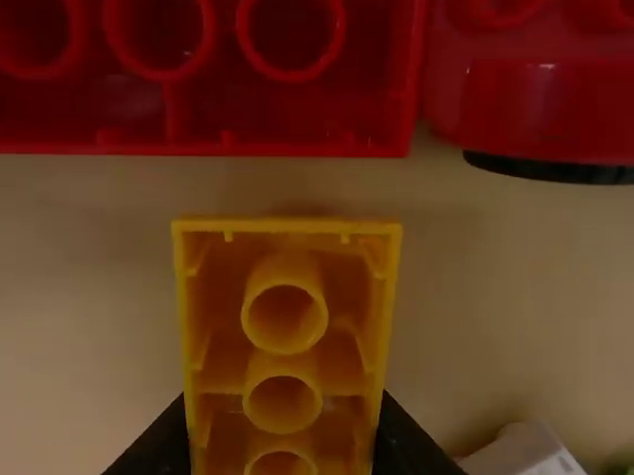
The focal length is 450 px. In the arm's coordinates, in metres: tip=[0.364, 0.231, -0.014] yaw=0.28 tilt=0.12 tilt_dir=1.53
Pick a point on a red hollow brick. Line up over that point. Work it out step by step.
Red hollow brick: pixel (168, 99)
Where the gripper would land: (282, 410)
Gap right in the picture ≈ -0.015 m
Gap up in the picture ≈ 0.064 m
Picture right, in the arm's axes = (cos(yaw), sin(yaw)) = (cos(0.28), sin(0.28)) = (0.961, 0.276)
Picture up, in the arm's axes = (-sin(yaw), cos(yaw)) = (-0.276, 0.961)
Move = gap right × picture right + gap up × picture up = -0.015 × (0.961, 0.276) + 0.064 × (-0.276, 0.961) = (-0.032, 0.057) m
Target = tip + move = (0.364, 0.231) + (-0.032, 0.057) = (0.332, 0.288) m
Distance to move = √((-0.032)² + 0.057²) = 0.065 m
Lined up before moving (within 0.02 m)? 0.065 ≥ 0.02, so no
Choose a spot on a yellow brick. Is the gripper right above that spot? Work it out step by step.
Yellow brick: pixel (349, 371)
Where the gripper would land: (282, 410)
Gap right in the picture ≈ 0.011 m
Gap up in the picture ≈ 0.021 m
Picture right, in the arm's axes = (cos(yaw), sin(yaw)) = (cos(0.28), sin(0.28)) = (0.961, 0.276)
Picture up, in the arm's axes = (-sin(yaw), cos(yaw)) = (-0.276, 0.961)
Move = gap right × picture right + gap up × picture up = 0.011 × (0.961, 0.276) + 0.021 × (-0.276, 0.961) = (0.005, 0.023) m
Target = tip + move = (0.364, 0.231) + (0.005, 0.023) = (0.369, 0.254) m
Distance to move = √(0.005² + 0.023²) = 0.024 m
Lined up (within 0.02 m)? 0.024 ≥ 0.02, so no
